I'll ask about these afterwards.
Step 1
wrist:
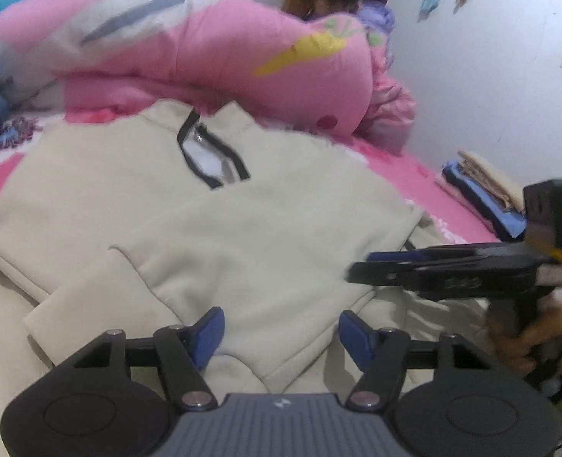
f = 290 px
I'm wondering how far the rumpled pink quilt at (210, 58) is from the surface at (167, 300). ~45.3 cm
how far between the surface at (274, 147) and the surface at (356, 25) ~44.4 cm
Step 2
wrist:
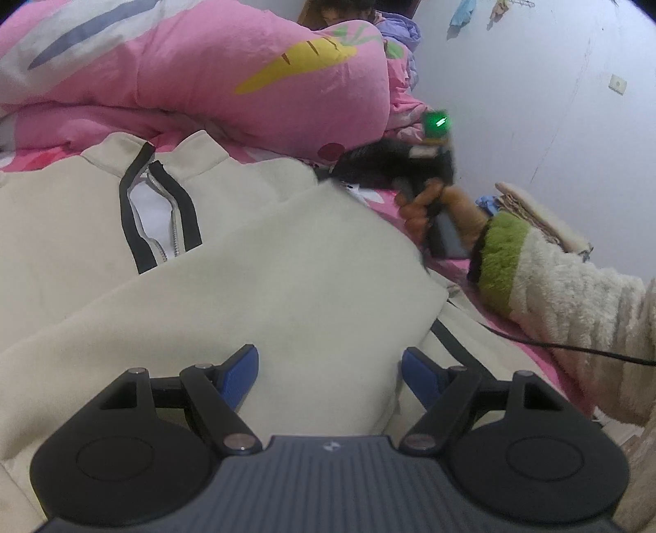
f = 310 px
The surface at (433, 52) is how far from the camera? ~144.3 cm
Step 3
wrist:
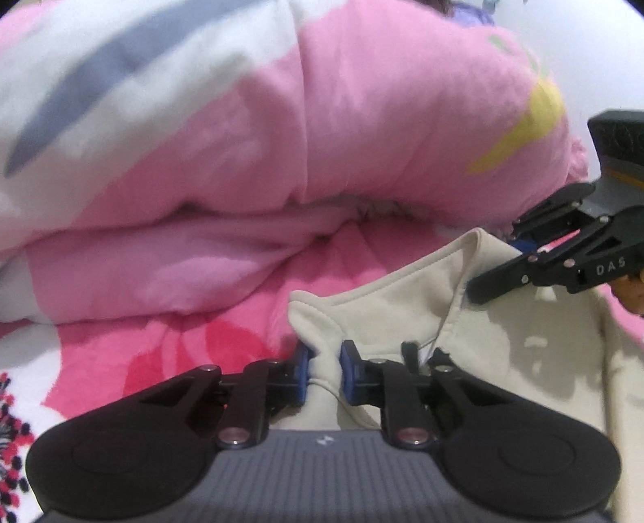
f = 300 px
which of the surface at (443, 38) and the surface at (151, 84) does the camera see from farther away the surface at (443, 38)
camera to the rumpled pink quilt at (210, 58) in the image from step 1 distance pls ~43.7 cm
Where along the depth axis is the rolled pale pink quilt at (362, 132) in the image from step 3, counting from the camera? ~18.6 cm
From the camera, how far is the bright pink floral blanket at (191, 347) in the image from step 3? ~17.5 cm
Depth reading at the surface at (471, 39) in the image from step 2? ~122.4 cm
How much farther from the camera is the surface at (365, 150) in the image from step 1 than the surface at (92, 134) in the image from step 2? 39.0 cm
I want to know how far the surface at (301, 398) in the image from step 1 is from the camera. ~5.9 cm
